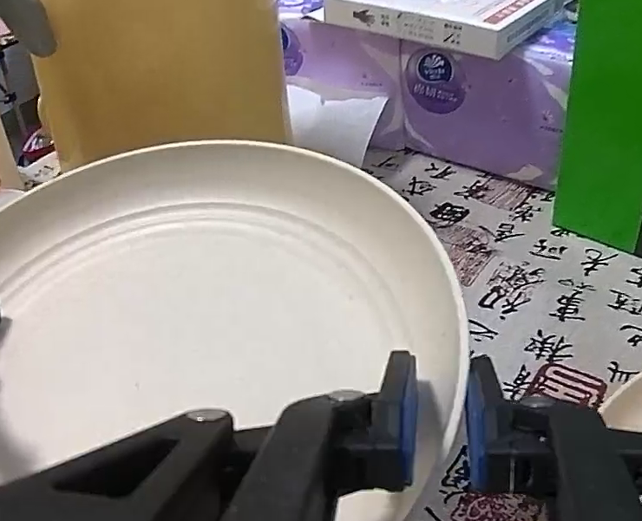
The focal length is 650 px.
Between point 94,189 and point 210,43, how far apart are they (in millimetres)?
100

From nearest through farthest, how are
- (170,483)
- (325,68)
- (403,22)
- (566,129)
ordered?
(170,483), (566,129), (403,22), (325,68)

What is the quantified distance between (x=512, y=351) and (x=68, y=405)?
214mm

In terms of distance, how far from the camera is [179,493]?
70 millimetres

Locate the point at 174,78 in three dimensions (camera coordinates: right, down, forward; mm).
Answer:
(-69, -82, 284)

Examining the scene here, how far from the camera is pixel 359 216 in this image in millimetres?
196

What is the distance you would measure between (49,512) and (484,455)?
0.06 m

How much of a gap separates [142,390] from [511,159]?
12.25 inches

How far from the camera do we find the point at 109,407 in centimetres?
18.1

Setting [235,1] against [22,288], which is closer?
[22,288]

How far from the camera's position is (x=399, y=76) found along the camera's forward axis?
1.409 feet

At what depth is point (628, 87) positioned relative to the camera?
0.31 m

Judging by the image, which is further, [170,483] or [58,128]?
[58,128]

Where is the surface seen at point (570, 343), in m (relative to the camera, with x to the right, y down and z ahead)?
(0.125, 0.044, 0.309)

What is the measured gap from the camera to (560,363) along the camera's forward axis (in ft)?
0.99

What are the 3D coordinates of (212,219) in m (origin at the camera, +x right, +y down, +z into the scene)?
(-0.038, -0.014, 0.221)

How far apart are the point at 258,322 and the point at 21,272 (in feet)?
0.30

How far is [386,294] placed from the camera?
7.10 inches

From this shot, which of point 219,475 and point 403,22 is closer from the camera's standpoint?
point 219,475

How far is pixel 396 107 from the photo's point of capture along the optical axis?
0.45m

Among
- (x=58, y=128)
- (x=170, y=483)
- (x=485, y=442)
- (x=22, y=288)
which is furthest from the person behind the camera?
(x=58, y=128)

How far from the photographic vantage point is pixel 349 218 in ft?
0.65

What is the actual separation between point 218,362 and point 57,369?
5.5 cm
